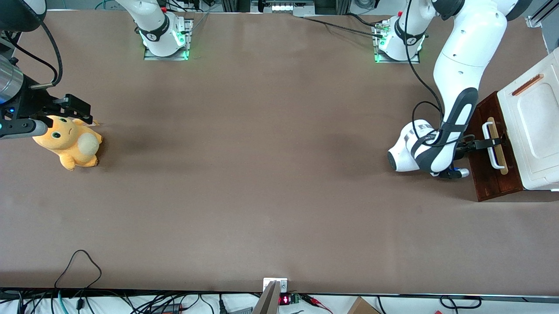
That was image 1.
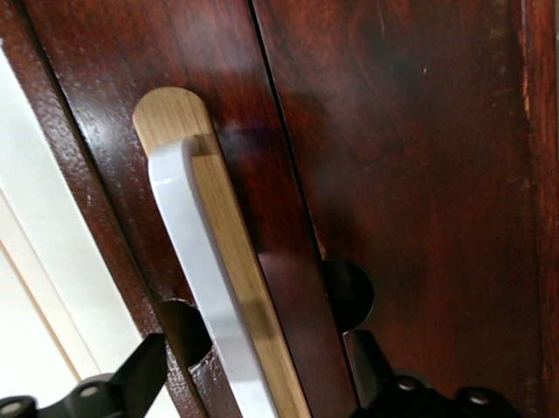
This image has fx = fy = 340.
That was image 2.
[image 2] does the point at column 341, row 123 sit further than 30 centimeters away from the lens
no
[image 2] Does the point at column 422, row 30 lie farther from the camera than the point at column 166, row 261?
no
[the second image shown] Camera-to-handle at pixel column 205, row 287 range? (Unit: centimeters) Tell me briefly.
I'd estimate 12.4 centimeters.
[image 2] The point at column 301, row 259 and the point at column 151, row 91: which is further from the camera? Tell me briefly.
The point at column 301, row 259, by depth.
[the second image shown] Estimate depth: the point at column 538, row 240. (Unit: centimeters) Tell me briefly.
It's roughly 15.8 centimeters from the lens.
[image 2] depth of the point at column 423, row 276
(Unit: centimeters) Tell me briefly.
About 16.2 centimeters.
